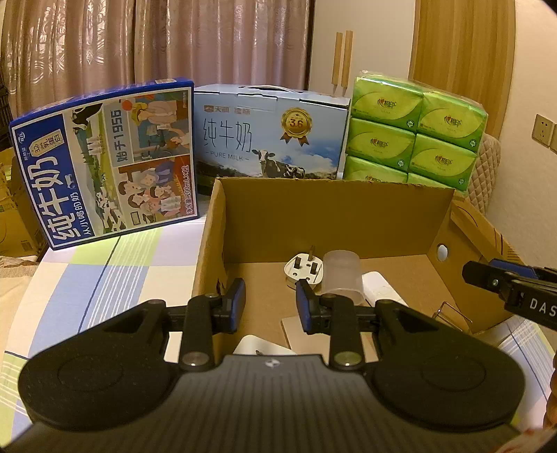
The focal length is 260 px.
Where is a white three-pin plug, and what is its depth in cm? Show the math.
Pixel: (304, 272)
Edges: (283, 269), (322, 272)
Size in pixels = sqrt((322 - 283)^2 + (272 - 269)^2) = 39 px
Real size ≈ 5.0 cm
Distance from the camera = focal length * real size / size in pixels = 260 * 5.0 / 39 = 33.3 cm
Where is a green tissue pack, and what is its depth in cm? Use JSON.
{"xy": [440, 160], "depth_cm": 40.1}
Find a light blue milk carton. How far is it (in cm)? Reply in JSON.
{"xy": [272, 136], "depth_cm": 38.2}
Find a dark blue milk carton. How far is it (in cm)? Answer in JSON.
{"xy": [104, 160], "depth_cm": 29.8}
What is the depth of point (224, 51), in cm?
104.0
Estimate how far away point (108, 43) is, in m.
0.88
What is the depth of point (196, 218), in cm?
42.7
